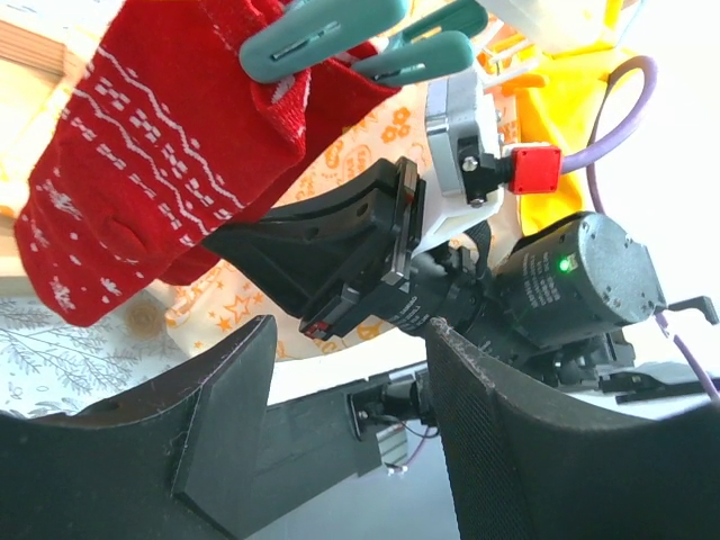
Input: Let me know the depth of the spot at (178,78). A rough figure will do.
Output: 0.15m.
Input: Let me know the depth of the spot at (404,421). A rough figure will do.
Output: 0.70m.
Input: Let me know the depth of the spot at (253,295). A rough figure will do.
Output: 0.38m.
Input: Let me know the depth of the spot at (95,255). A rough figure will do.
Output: 0.23m.
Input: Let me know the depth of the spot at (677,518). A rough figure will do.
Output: 0.04m.
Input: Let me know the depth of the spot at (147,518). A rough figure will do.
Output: 0.07m.
